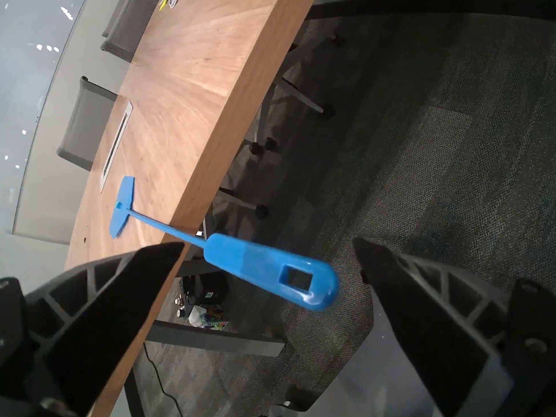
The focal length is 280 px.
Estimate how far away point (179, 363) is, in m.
1.592
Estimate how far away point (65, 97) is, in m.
2.450
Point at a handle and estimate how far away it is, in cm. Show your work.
Pixel: (260, 265)
Endpoints: (262, 288), (279, 249)
Span in the image = √((279 − 262)² + (288 − 249)²) = 43 px
Real span ≈ 2.2 cm
Depth = focal length × real span / span in the image = 280 × 2.2 / 43 = 14.3 cm
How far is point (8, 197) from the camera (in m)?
2.474
